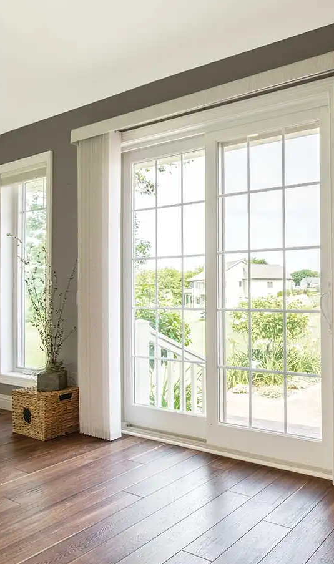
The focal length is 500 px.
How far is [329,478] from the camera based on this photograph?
281 centimetres

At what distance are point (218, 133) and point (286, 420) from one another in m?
1.89

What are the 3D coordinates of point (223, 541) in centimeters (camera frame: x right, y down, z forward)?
(24, 112, 215)

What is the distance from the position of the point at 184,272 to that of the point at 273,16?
1.72 meters

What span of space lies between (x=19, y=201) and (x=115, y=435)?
2.49 meters

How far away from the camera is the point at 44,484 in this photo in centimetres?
283

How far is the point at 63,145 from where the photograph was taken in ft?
13.9

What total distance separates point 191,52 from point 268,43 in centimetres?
49

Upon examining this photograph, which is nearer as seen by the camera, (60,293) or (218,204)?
(218,204)

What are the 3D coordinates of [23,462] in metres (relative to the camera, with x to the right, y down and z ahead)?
(-0.92, 1.15, 3.21)

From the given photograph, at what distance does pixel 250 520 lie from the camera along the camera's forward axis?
2.35 metres

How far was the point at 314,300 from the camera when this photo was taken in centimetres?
294

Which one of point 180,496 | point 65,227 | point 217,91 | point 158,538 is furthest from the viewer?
point 65,227

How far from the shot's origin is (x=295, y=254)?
3010mm

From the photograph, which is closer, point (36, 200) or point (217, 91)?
point (217, 91)

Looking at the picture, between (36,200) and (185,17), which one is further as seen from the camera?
(36,200)

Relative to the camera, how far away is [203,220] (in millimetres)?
3549

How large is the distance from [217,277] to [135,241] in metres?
0.87

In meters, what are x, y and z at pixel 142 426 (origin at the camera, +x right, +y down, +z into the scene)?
(-0.19, 1.10, 3.81)

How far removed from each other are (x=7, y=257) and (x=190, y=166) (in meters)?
2.21

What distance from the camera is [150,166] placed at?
3832 mm

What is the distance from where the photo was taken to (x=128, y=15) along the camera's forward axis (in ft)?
9.06

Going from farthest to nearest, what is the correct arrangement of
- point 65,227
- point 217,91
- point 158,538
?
point 65,227
point 217,91
point 158,538
